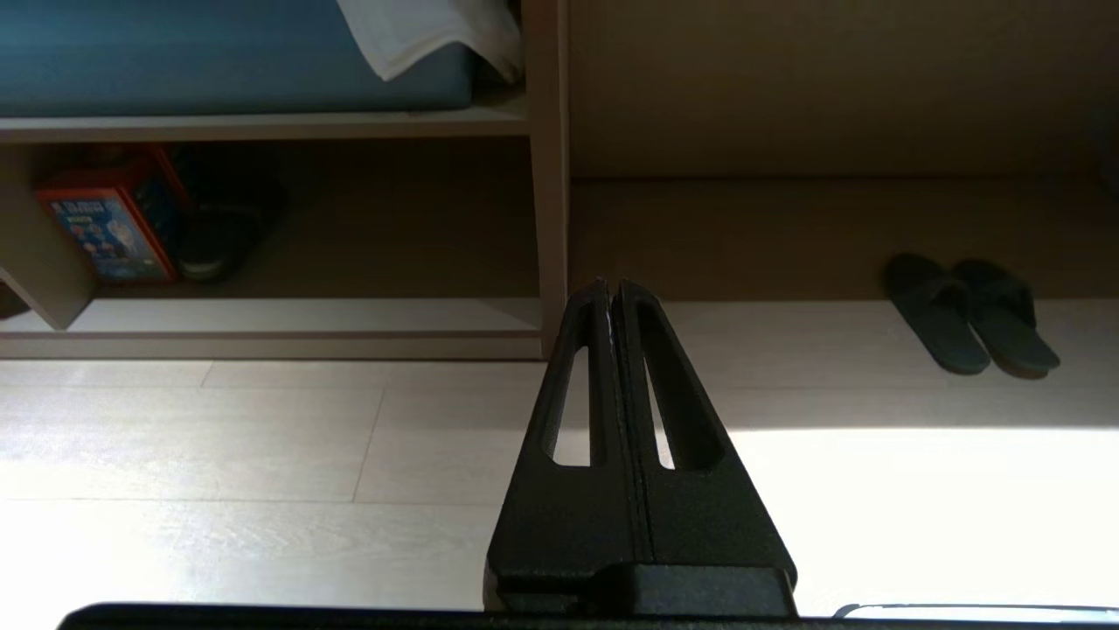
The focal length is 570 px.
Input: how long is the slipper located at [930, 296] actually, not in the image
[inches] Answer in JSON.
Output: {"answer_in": 10}
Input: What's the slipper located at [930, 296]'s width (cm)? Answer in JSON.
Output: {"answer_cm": 11}
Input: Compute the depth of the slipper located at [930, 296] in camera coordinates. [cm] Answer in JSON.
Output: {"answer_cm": 97}
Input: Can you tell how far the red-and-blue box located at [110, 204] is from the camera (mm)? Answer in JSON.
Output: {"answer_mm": 883}
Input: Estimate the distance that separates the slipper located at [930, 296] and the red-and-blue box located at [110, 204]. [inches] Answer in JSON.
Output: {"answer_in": 53}
